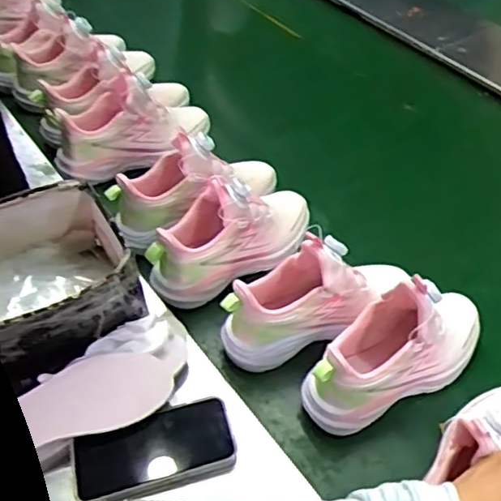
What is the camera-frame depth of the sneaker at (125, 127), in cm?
94.6
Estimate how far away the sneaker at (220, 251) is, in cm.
79.3
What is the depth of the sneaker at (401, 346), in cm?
67.7
